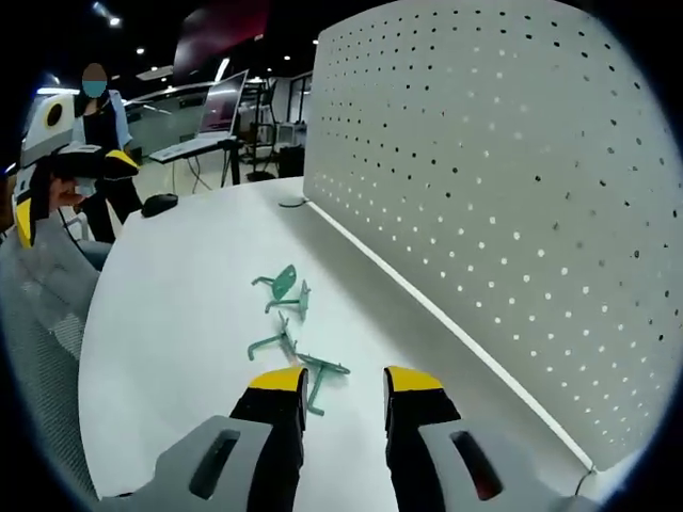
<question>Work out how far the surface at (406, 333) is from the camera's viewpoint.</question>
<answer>214 mm</answer>
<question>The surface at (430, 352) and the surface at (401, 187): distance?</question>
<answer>178 mm</answer>
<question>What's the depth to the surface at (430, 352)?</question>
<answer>197 mm</answer>
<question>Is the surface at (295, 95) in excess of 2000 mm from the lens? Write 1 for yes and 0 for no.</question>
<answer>1</answer>
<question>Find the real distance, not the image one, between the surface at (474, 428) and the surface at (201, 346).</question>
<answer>212 mm</answer>
